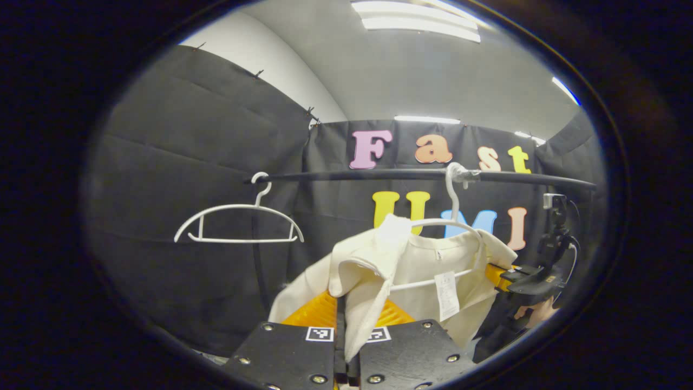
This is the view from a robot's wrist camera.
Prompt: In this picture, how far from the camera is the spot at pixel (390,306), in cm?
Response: approximately 9 centimeters

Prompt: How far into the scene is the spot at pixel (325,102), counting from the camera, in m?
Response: approximately 1.99 meters

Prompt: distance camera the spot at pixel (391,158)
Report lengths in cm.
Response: approximately 111 centimeters

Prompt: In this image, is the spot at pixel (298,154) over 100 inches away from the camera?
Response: nope

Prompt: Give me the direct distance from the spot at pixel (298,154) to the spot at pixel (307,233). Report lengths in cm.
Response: approximately 72 centimeters

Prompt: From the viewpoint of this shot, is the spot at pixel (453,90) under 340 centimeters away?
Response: yep

